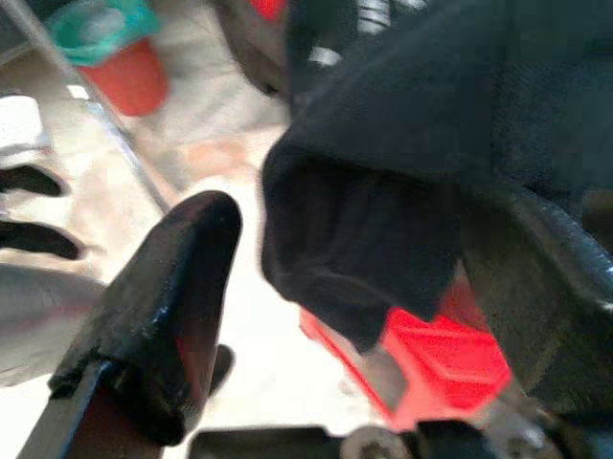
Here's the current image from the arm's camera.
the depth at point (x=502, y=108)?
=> ~0.092 meters
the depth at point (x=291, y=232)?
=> ~0.127 meters
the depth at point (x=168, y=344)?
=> ~0.060 meters
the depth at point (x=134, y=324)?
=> ~0.057 meters
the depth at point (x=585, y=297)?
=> ~0.058 meters
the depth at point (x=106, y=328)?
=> ~0.058 meters
